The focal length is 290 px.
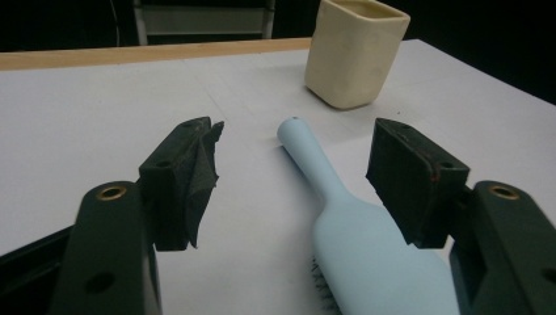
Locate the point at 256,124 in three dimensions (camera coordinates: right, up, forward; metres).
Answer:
(-0.023, 0.036, 0.302)

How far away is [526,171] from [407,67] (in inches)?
9.99

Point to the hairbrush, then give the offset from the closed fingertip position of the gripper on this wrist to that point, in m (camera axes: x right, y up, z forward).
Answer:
[366, 242], offset (0.046, -0.053, 0.056)

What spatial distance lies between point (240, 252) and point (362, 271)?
0.08 meters

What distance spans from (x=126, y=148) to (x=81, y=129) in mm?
50

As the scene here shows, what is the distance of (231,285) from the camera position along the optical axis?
17.3 cm

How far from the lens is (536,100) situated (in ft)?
1.58

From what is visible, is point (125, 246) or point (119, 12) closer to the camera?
point (125, 246)

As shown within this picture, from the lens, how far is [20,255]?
0.203ft

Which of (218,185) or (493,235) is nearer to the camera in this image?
(493,235)

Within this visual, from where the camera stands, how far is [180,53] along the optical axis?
45.3 centimetres

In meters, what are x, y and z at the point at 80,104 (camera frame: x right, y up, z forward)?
(-0.197, 0.053, 0.282)

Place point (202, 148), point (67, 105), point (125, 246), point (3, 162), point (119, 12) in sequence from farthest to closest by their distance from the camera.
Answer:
point (119, 12) > point (67, 105) > point (3, 162) > point (202, 148) > point (125, 246)

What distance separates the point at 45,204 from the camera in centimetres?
19.5

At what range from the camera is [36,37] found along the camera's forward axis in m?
1.34

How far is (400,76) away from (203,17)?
145.3cm

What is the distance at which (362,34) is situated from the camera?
11.18 inches

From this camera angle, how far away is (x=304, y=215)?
0.22 meters
